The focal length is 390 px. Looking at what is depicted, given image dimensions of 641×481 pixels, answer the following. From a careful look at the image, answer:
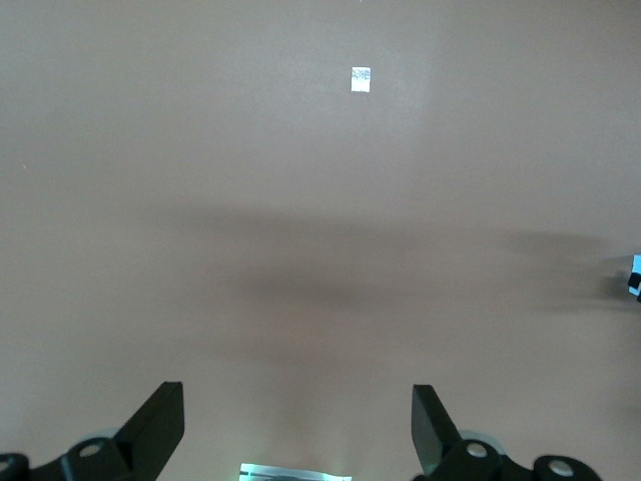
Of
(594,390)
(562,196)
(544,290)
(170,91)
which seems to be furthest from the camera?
(594,390)

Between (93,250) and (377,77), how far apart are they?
0.469 metres

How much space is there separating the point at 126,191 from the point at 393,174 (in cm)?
37.3

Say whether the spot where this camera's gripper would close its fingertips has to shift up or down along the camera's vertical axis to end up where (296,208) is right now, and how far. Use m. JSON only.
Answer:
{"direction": "up", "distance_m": 0.113}

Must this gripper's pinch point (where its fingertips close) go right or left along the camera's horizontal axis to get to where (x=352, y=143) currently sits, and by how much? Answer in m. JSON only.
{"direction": "right", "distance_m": 0.049}

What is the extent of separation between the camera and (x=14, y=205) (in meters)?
0.548

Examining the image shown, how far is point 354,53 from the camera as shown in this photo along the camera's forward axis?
49.4 centimetres

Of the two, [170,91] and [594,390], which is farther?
[594,390]

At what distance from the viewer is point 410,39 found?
0.489 metres

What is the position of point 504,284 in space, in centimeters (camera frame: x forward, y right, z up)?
(57.9, 27.1, -5.9)

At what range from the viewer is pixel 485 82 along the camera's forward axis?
503 millimetres

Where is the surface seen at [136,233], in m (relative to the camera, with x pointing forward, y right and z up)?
(0.559, -0.270, 0.016)

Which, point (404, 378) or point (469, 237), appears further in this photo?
point (404, 378)

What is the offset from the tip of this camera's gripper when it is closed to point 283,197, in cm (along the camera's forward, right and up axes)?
(38.0, -4.5, 12.8)

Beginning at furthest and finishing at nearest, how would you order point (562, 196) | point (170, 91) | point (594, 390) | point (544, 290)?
point (594, 390)
point (544, 290)
point (562, 196)
point (170, 91)

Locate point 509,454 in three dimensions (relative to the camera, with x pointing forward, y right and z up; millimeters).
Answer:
(664, 321, -362)

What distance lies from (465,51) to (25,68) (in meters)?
0.567

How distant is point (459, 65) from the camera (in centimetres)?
49.8

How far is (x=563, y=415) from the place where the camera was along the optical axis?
64.1 cm

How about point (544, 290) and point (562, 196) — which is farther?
point (544, 290)

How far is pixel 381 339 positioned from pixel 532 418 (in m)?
0.299

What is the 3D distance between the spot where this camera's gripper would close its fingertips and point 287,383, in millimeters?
493

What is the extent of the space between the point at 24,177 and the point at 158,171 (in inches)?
7.45

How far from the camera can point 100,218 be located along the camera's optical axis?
553 millimetres

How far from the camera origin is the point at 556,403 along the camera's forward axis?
0.635 meters

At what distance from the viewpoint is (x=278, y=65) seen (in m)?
0.498

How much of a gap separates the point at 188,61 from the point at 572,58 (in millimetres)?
494
